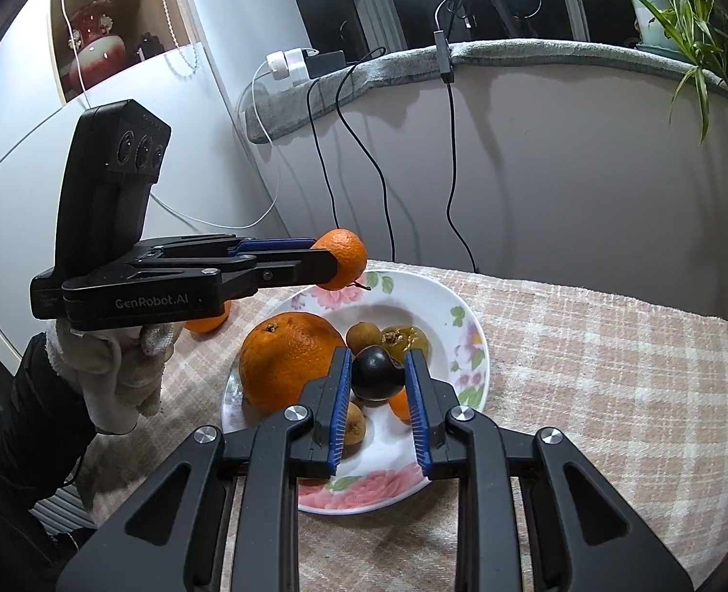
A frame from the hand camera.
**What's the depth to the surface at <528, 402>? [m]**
approximately 0.153 m

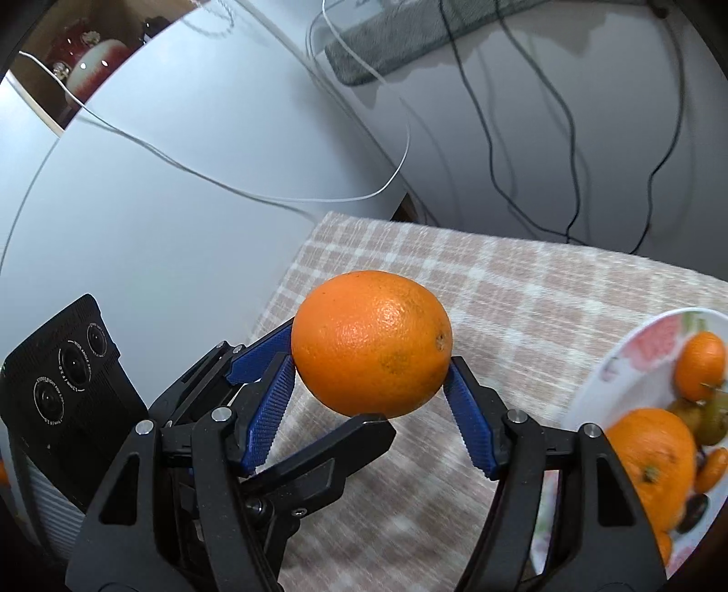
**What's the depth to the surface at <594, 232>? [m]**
approximately 0.328 m

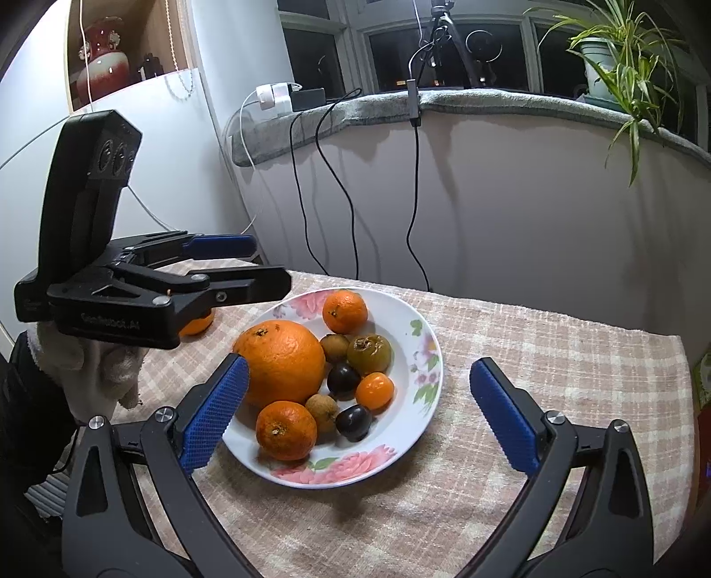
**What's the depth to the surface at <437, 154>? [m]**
approximately 0.347 m

